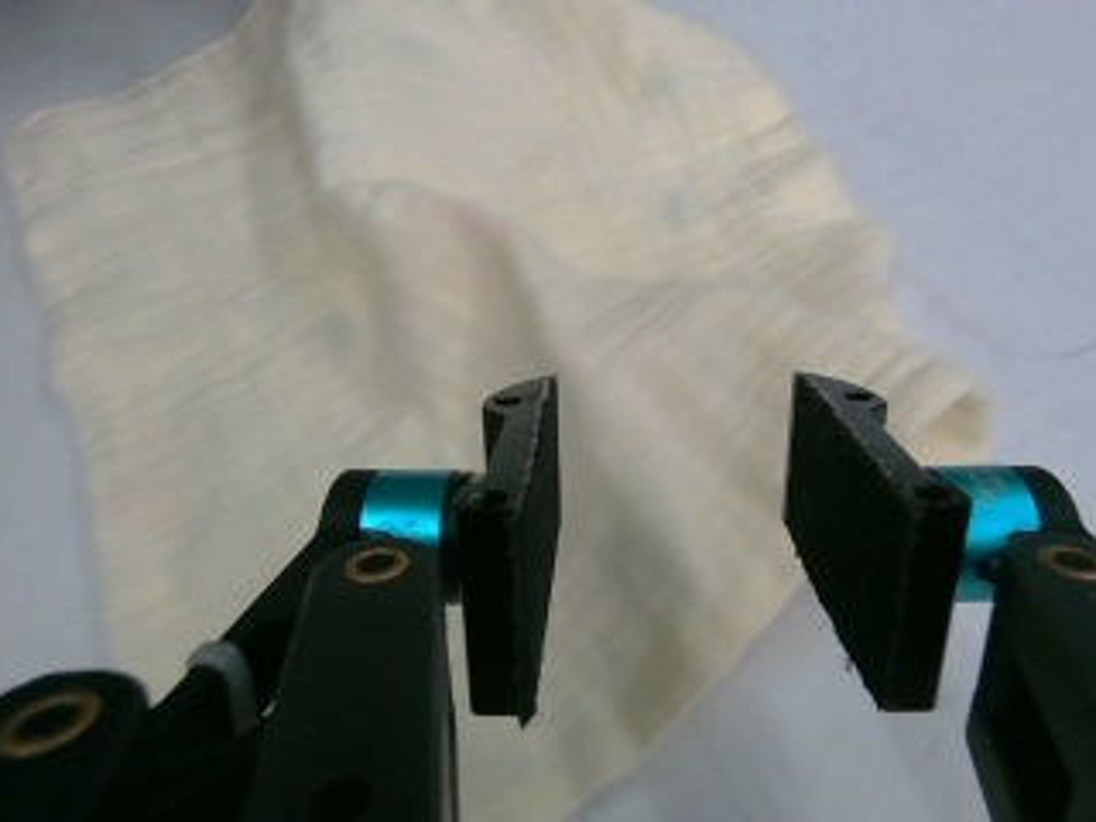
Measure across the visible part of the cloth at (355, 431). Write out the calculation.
Actual size ≈ 24.0 cm
Edge pixels: (103, 582), (821, 155)
Size in pixels = sqrt((821 - 103)^2 + (582 - 155)^2) = 835 px
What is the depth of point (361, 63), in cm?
28.0
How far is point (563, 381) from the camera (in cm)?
20.3
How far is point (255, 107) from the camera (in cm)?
27.0
